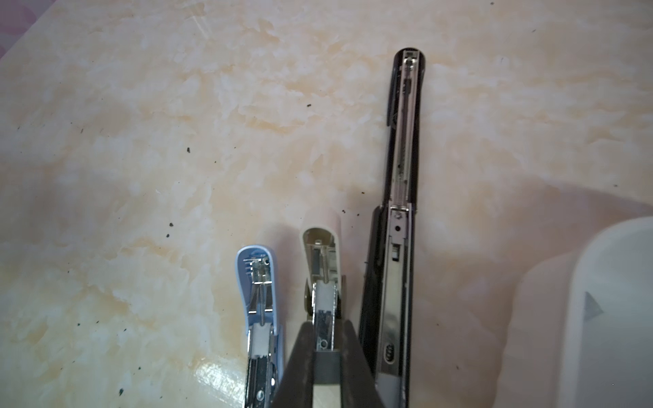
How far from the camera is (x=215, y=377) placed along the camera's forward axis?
16.7 centimetres

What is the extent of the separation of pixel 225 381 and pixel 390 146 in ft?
0.673

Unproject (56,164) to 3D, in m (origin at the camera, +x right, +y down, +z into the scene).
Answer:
(-0.297, -0.042, 0.253)

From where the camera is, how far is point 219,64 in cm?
27.0

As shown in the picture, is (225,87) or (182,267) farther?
(225,87)

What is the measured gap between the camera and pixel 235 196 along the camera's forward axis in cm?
21.3

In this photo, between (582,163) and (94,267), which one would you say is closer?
(582,163)

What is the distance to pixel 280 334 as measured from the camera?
16.3cm

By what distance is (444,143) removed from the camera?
0.202 meters

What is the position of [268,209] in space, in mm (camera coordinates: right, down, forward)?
(-50, 5, 204)

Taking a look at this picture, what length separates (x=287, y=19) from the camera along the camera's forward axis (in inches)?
11.02

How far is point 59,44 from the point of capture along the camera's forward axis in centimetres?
32.5

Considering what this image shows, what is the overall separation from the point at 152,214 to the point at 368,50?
270mm

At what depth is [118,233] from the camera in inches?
8.50

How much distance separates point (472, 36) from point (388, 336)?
28.2cm

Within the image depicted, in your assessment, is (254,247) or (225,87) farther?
(225,87)

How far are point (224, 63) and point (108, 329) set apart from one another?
0.896ft
